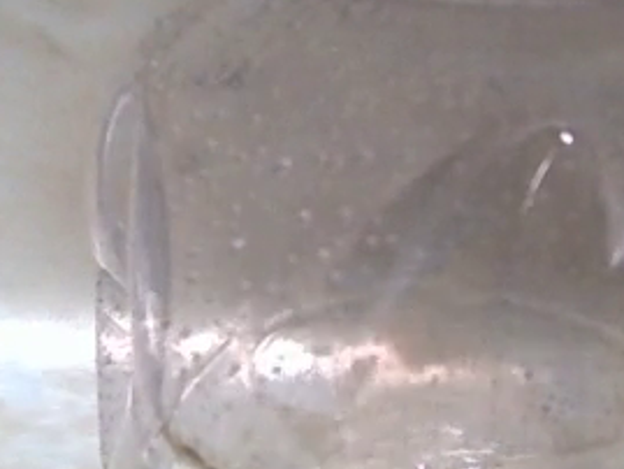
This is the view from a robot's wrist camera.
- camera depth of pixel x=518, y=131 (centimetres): 13.1
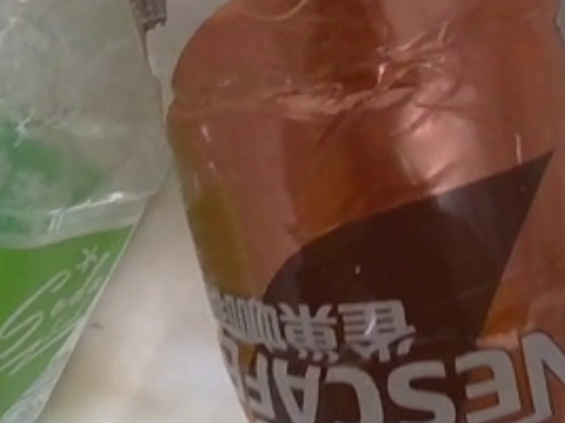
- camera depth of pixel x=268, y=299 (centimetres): 10.0
